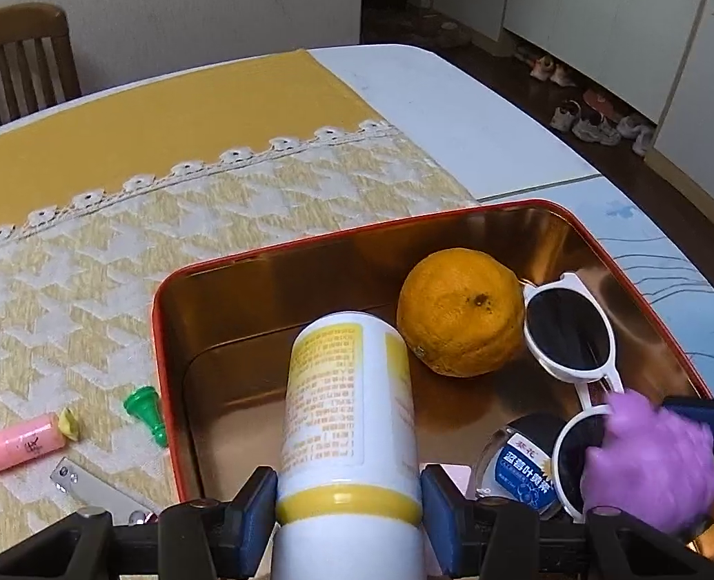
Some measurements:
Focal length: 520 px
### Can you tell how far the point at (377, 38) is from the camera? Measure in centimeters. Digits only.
241.6

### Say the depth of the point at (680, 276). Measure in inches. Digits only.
11.7

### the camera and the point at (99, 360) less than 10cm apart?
No.

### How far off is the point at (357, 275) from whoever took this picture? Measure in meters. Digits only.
0.218

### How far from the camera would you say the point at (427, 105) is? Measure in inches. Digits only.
16.3

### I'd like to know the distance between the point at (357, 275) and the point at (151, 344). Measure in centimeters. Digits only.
10.7

